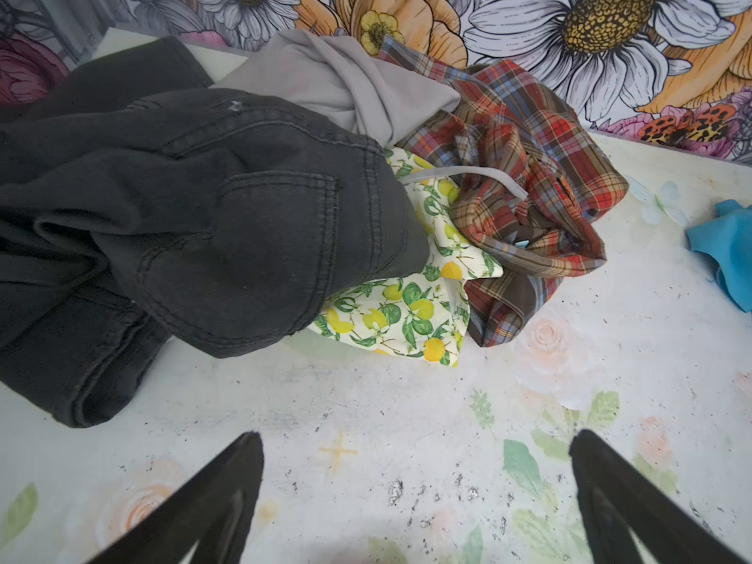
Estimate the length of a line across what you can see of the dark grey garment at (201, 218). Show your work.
Real size ≈ 15.3 cm
Opposite edges: (200, 90), (203, 350)
Size in the image = sqrt((203 - 200)^2 + (350 - 90)^2) = 260 px
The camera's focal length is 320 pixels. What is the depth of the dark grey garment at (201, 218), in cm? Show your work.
Distance from the camera = focal length * real size / size in the image = 320 * 15.3 / 260 = 18.8 cm
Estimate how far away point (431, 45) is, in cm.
43.6
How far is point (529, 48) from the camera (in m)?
0.438
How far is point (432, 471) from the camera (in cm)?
28.6
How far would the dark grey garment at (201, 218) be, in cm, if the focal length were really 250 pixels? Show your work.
Distance from the camera = focal length * real size / size in the image = 250 * 15.3 / 260 = 14.7 cm
